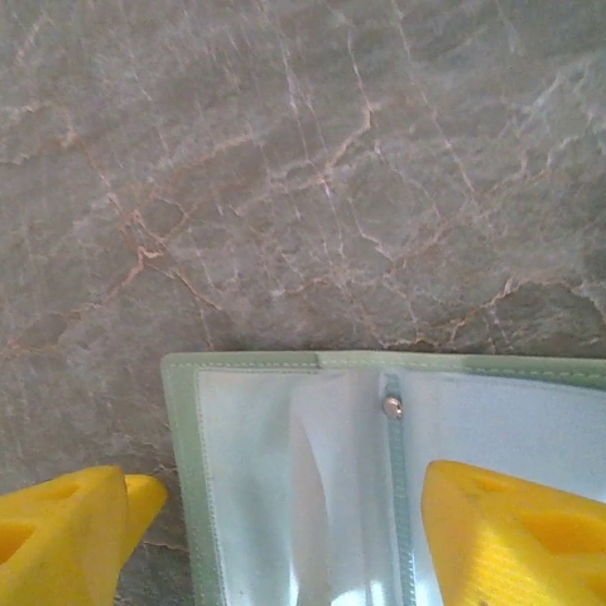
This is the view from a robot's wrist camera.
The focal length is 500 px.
- Along the gripper's forward direction, how far do the fingertips have left to the small rivet at x=392, y=407 in metres? Digits only.
= 0.045
- So is the small rivet at x=392, y=407 left of the fingers, or right of them?
= right
